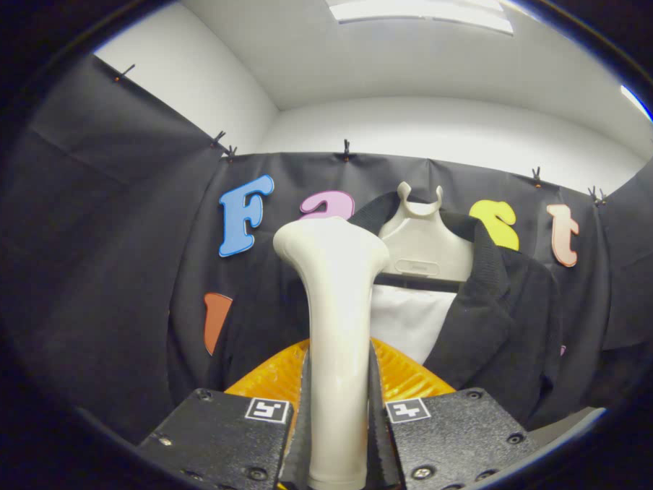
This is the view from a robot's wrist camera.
Distance to pixel (x=443, y=248) exceeds distance to pixel (x=454, y=324) by how much? Answer in a sentence.

Pixel (x=443, y=248) is more remote from the camera than pixel (x=454, y=324) by 5.7cm.

Report the depth value at the cloth rise plain white walls at (x=453, y=128). Answer in a sentence.

From the viewpoint of this photo, the cloth rise plain white walls at (x=453, y=128) is 111.9cm away.

For pixel (x=322, y=410) and pixel (x=271, y=111), which is farther from the camera? Answer in a sentence.

Depth comparison of pixel (x=322, y=410) and pixel (x=271, y=111): the farther is pixel (x=271, y=111).

please estimate depth for pixel (x=459, y=173)
Answer in a sentence.

Pixel (x=459, y=173) appears at a camera distance of 74.4cm.

